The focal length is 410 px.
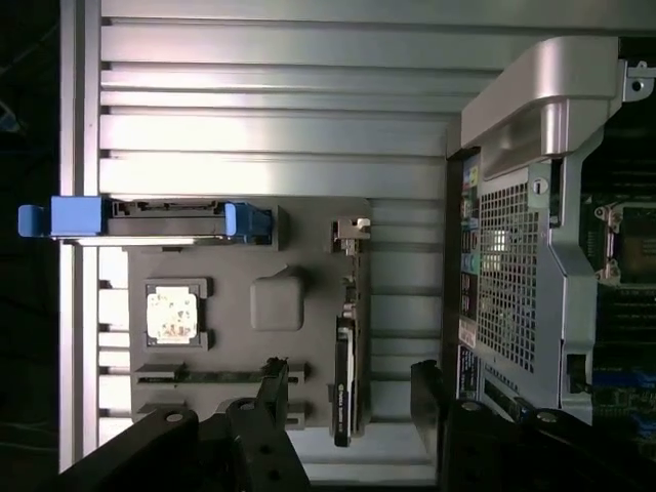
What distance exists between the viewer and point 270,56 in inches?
14.24

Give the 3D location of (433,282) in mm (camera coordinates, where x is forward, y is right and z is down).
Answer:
(368, 97, 28)

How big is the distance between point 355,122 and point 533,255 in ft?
0.663

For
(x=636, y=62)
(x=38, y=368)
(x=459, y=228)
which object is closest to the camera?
(x=636, y=62)

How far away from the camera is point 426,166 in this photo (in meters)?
0.365

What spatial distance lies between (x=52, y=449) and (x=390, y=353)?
52.95 inches

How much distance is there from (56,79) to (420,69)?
1.233 m

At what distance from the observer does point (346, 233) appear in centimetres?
24.2

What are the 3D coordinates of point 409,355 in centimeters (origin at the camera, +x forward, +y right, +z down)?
(37.1, 7.6, 9.6)

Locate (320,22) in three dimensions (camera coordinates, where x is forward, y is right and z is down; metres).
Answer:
(0.361, -0.006, -0.207)

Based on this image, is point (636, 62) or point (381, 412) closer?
point (636, 62)

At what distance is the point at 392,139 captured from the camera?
0.364m

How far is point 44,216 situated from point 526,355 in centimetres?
28.1

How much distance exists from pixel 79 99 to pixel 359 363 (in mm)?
345

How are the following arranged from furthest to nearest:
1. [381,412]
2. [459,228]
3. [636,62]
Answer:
[381,412] → [459,228] → [636,62]

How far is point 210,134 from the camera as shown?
1.196 ft

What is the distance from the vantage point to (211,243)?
22.8cm

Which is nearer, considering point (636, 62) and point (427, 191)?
point (636, 62)

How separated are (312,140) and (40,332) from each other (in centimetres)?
123.3

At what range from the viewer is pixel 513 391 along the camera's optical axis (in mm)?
283

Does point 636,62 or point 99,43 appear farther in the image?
point 99,43

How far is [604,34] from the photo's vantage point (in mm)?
356

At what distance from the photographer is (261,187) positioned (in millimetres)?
366
